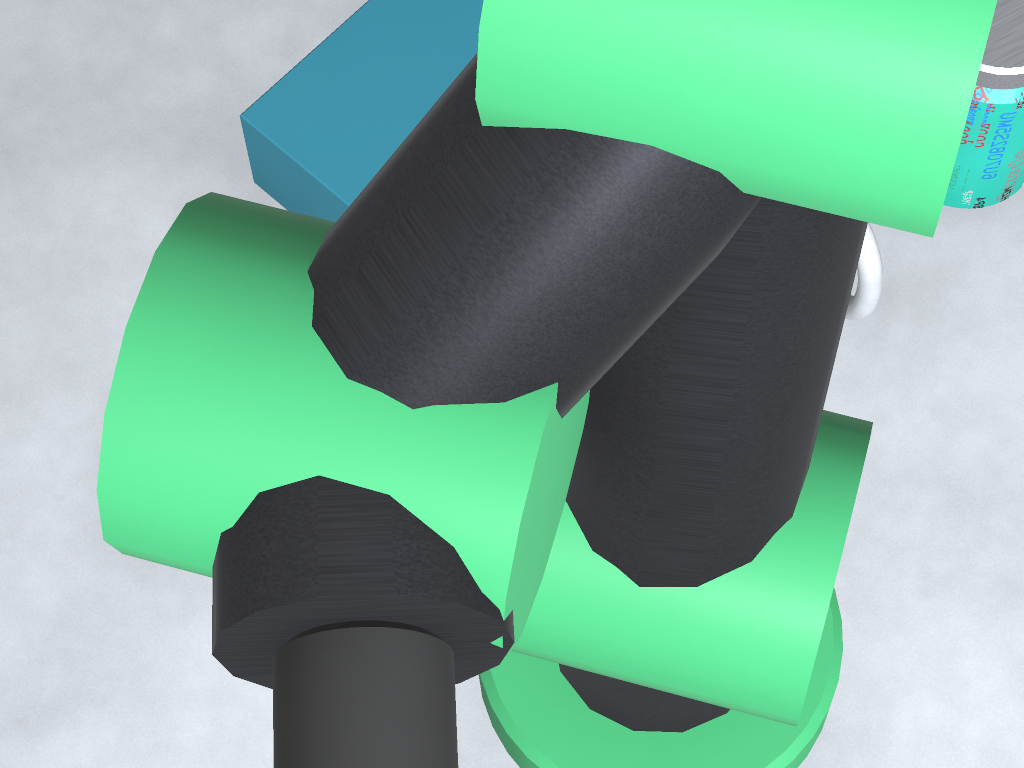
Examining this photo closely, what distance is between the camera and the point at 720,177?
0.64 meters

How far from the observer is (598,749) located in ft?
3.18

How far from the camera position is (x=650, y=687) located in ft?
2.93

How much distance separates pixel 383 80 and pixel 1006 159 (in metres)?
0.26

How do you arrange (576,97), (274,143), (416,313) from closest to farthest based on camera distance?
(576,97)
(416,313)
(274,143)

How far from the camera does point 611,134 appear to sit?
0.63 m

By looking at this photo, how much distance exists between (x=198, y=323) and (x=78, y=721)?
0.36 metres

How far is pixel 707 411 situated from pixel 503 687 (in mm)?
263

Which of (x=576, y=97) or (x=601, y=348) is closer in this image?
(x=576, y=97)

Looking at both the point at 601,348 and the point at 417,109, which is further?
the point at 417,109

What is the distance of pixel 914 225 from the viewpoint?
63.5 cm

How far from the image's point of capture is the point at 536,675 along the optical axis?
98.1cm

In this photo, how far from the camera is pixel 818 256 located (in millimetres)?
691

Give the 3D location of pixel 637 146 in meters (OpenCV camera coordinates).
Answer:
(0.031, -0.059, 0.632)

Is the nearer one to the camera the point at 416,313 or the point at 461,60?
the point at 416,313

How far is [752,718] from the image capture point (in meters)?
0.97

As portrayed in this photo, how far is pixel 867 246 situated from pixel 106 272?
332mm

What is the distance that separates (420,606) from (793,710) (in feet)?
0.73

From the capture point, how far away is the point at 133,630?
3.372ft

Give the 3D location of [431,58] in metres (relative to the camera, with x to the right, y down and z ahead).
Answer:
(-0.034, -0.138, 1.072)

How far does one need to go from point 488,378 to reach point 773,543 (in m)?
0.19

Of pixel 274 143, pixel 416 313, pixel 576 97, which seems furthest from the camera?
pixel 274 143

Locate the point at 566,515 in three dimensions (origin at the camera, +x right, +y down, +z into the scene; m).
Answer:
(0.018, 0.044, 0.845)
